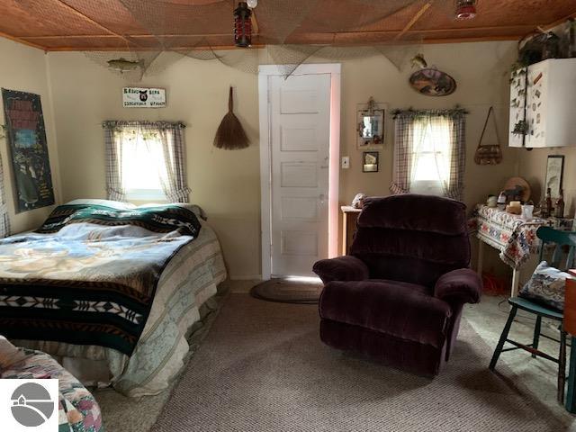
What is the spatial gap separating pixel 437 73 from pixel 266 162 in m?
1.82

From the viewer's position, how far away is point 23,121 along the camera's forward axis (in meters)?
3.83

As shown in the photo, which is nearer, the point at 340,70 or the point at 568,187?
the point at 568,187

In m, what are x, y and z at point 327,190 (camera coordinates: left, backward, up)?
(-0.39, -4.17, 0.26)

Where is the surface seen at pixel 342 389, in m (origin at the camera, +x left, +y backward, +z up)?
(-0.31, -2.42, -1.00)

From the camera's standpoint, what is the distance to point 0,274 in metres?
2.52

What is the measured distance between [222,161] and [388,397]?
2729mm

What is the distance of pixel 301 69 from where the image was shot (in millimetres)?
4012

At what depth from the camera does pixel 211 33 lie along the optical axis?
3.14 metres

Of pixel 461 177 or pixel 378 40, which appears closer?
pixel 378 40

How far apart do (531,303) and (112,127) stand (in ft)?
12.7

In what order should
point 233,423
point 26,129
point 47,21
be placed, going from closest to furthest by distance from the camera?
point 233,423 → point 47,21 → point 26,129

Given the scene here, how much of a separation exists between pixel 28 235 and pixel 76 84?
162 cm

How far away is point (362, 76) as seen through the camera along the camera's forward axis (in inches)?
158

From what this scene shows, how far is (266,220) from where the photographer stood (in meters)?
4.26

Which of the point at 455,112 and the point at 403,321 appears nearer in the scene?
the point at 403,321

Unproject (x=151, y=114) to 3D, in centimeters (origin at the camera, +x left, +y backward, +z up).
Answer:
(136, -420, 101)

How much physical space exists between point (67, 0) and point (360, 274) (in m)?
2.55

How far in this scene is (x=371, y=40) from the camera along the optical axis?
11.3ft

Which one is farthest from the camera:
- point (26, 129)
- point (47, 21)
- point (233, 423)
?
point (26, 129)

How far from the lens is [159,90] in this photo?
13.5 ft

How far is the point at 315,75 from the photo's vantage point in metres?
4.02

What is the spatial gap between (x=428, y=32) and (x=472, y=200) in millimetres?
1622
